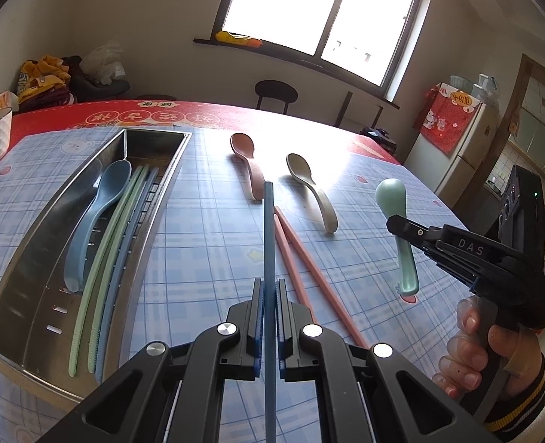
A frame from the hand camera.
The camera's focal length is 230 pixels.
Input: For this image, determine the depth of pixel (354, 301). Answer in centimetres. Roughly is fine.
Output: 18
Input: What depth would a depth sensor at the camera report for pixel (325, 159) (centimetres)? Roughly is fine.
Output: 43
Input: What depth would a depth sensor at the camera report for pixel (157, 153) (centimetres)? Roughly is fine.
Output: 26
Input: I'm wondering how far pixel (354, 301) is from pixel (157, 153). Answer in centimetres. Roughly is fine.
Output: 28
Input: Camera distance of pixel (426, 154) (centimetres)? Roughly is fine.
Output: 153
Input: From where the camera is, is pixel (392, 117) the more distant one compared to pixel (439, 369)? Return a boolean.
Output: true
Input: What's the distance between pixel (430, 310) and pixel (392, 117) (centimetres)? Roughly is fine.
Output: 186
